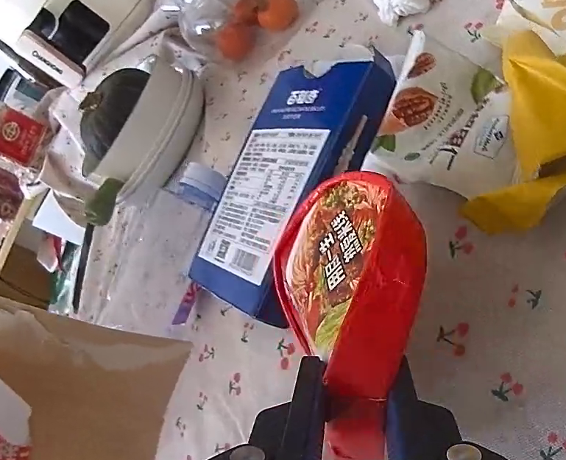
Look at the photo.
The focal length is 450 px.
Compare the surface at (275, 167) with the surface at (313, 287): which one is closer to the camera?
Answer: surface at (313, 287)
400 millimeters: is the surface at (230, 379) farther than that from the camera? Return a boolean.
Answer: false
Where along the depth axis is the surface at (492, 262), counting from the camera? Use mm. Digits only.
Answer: 169
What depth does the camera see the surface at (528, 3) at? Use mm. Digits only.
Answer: 183
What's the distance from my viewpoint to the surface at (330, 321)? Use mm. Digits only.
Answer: 122
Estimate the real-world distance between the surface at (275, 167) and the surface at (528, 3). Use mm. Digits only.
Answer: 168
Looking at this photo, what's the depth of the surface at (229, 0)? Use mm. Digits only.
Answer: 385
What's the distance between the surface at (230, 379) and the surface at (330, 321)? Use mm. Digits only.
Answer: 160
